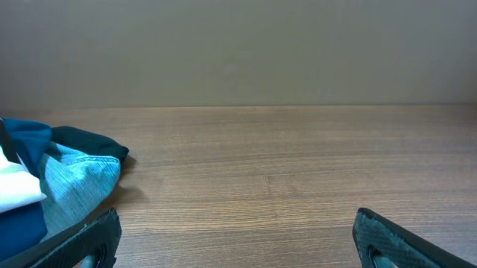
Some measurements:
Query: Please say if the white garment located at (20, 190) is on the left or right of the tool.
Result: left
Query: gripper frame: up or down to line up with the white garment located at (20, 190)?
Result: down
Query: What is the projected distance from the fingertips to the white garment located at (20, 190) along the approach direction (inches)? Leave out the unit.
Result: 3.3
